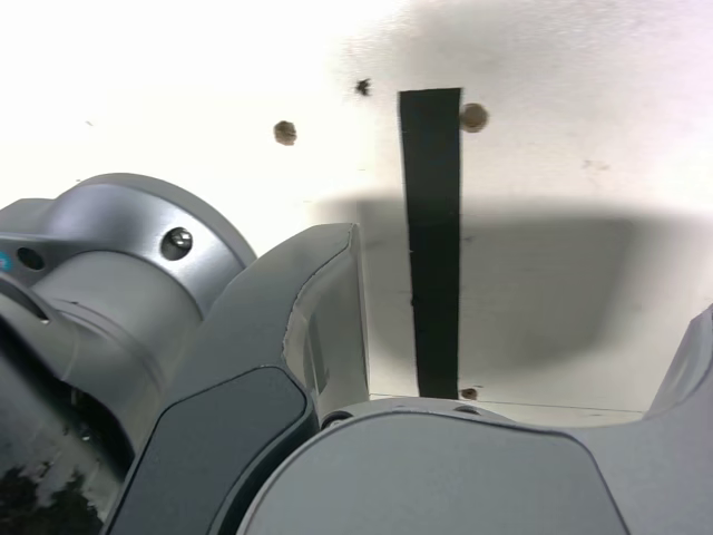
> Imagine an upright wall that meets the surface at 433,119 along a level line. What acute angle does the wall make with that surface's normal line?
1°
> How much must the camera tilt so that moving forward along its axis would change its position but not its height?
53°
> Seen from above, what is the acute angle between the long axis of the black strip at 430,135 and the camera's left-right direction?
83°
